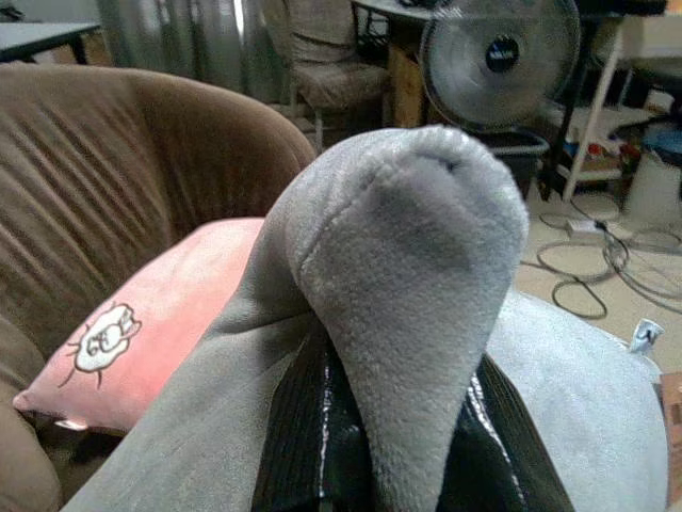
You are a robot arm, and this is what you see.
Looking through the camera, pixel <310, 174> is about 9.4cm away.
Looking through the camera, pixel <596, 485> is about 11.1cm away.
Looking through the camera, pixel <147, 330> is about 48.6cm away.
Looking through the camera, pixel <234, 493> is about 8.5cm away.
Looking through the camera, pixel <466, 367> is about 6.1cm away.
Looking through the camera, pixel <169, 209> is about 81.9cm away.
